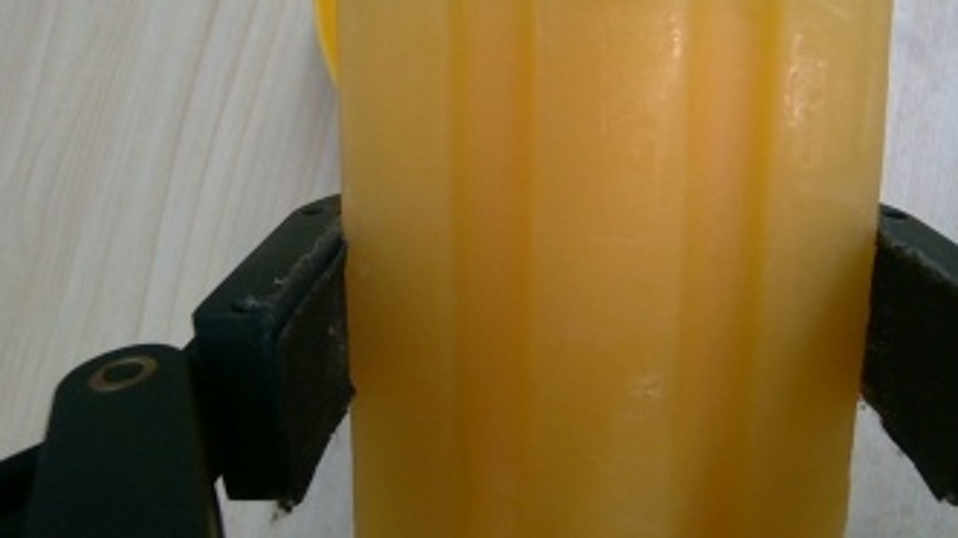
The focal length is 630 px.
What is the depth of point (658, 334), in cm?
7.4
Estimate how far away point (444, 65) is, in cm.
7.3
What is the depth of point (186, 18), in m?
0.226
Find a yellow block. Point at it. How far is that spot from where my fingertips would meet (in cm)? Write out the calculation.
Where the fingertips would meet: at (592, 232), depth ≈ 11.4 cm
Yellow block: at (612, 108), depth ≈ 6.9 cm
Ahead = object depth - fingertip depth = 6.9 - 11.4 = -4.5 cm
Right of the fingertips ≈ -0.1 cm
Down from the fingertips ≈ -1.7 cm
Distance = √(ahead² + right² + down²) = √((-4.5)² + (-0.1)² + (-1.7)²) = 4.8 cm
